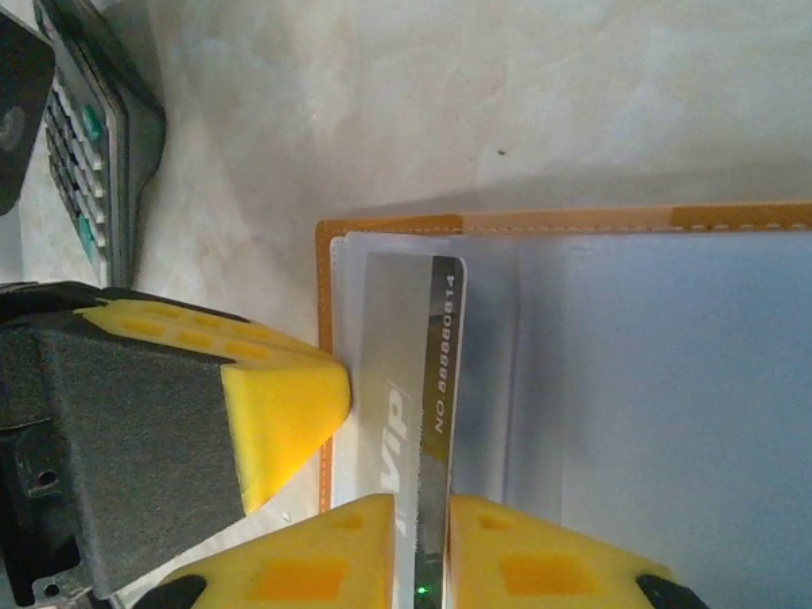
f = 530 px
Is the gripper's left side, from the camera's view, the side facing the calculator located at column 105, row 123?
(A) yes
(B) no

A

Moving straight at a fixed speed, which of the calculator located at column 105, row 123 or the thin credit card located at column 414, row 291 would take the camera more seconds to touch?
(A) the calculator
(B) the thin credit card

A

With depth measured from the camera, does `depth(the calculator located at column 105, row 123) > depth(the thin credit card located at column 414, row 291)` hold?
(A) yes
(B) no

A

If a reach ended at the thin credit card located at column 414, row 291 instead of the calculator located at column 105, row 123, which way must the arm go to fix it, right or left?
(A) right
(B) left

B

